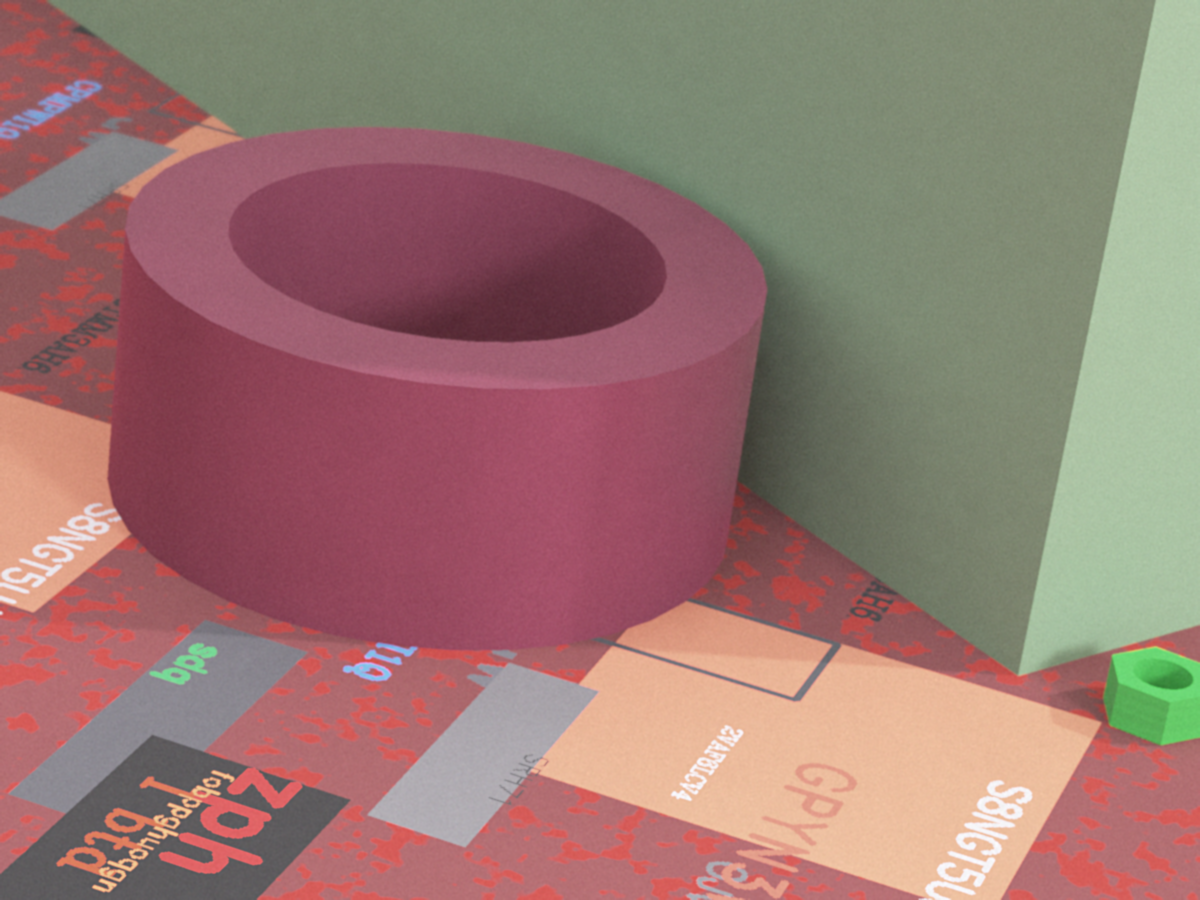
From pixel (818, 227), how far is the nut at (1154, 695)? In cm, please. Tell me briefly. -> Roughly 10.3 cm in a straight line.
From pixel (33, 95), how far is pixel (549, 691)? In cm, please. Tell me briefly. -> Roughly 26.4 cm in a straight line.
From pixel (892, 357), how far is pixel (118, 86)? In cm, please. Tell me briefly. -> Roughly 24.9 cm in a straight line.
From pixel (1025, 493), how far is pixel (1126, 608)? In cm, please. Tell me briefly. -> Roughly 3.4 cm in a straight line.
